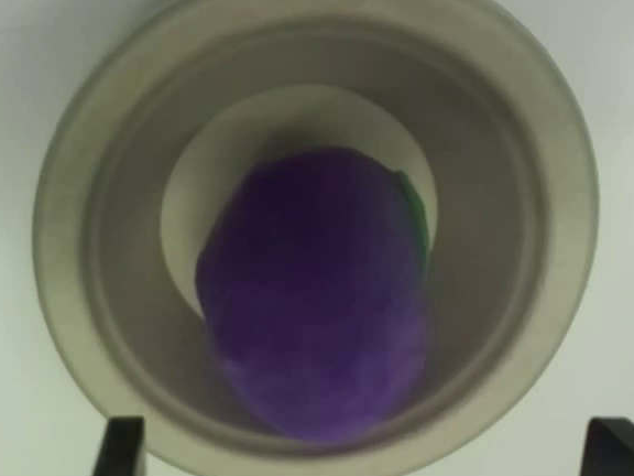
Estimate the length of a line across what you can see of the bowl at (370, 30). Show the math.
Actual size ≈ 15.9 cm
Opposite edges: (33, 225), (596, 225)
Size in the image = 596 - 33 = 563 px
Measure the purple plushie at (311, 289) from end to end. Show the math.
Actual size ≈ 8.3 cm
Opposite edges: (305, 152), (318, 444)
Size in the image = √((318 - 305)² + (444 - 152)²) = 292 px
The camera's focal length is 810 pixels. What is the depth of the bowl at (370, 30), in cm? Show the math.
Distance from the camera = focal length · actual size / size in the image = 810 · 15.9 / 563 = 22.9 cm
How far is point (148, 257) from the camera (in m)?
0.259
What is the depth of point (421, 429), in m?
0.259
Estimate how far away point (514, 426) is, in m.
0.296
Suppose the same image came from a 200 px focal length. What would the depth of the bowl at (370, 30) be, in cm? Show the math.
Distance from the camera = focal length · actual size / size in the image = 200 · 15.9 / 563 = 5.6 cm
